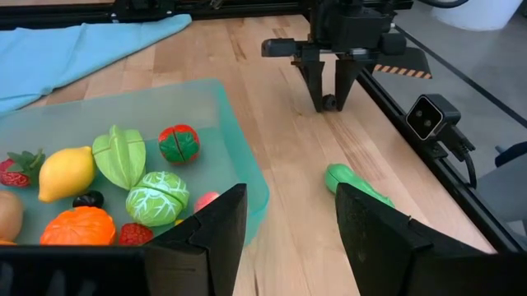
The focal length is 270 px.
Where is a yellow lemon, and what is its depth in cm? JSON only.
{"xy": [66, 173], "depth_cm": 25.0}
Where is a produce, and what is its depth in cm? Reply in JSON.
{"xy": [157, 197], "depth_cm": 22.7}
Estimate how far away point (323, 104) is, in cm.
37.7
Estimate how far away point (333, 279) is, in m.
0.22
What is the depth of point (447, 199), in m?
0.28
